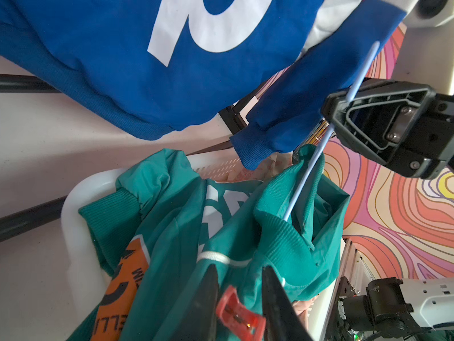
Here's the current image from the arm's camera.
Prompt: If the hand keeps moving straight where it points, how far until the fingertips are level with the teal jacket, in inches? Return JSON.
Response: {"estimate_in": 2.4}

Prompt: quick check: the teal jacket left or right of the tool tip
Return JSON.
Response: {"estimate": "left"}

